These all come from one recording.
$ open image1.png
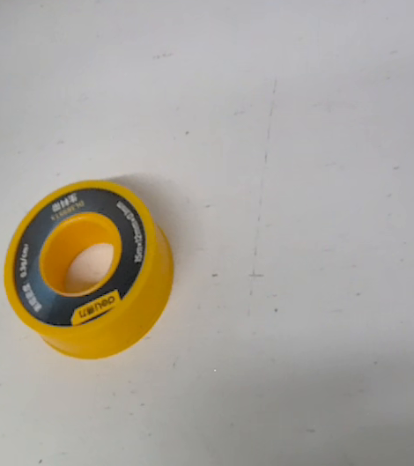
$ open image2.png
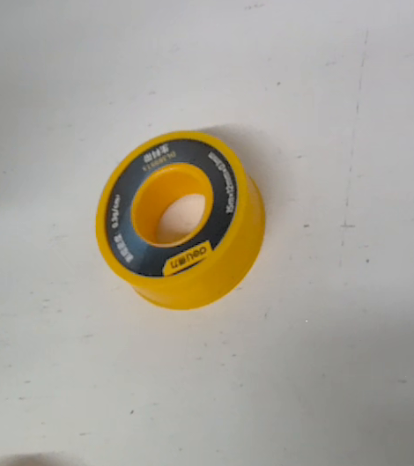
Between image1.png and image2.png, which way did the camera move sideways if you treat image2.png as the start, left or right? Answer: right
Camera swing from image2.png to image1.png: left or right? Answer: right
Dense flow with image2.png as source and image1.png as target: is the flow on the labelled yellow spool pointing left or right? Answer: left
